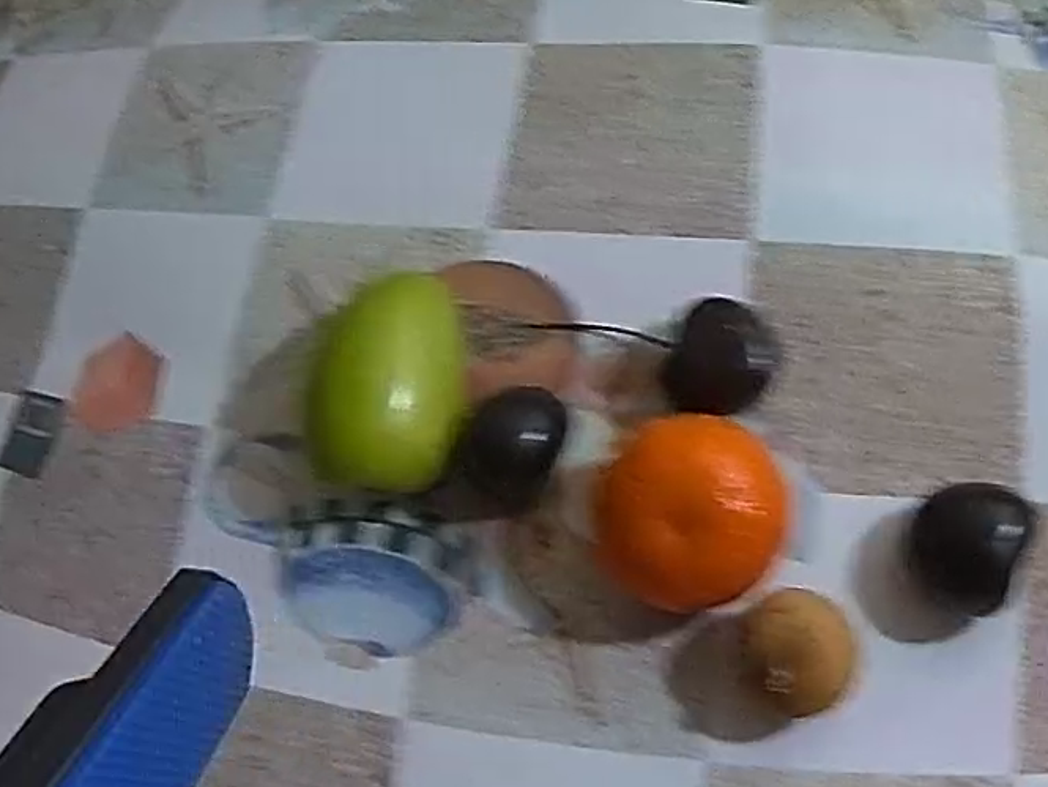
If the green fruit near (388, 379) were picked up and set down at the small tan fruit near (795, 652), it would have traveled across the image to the right.
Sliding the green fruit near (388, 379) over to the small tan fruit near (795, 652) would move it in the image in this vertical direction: down.
